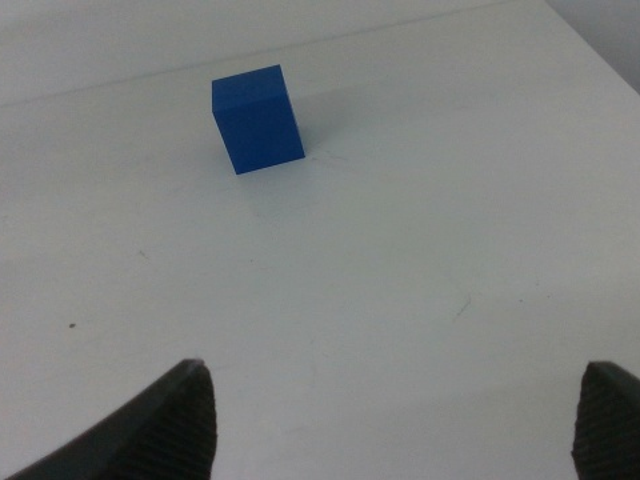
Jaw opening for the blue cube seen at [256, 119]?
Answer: 5.2 cm
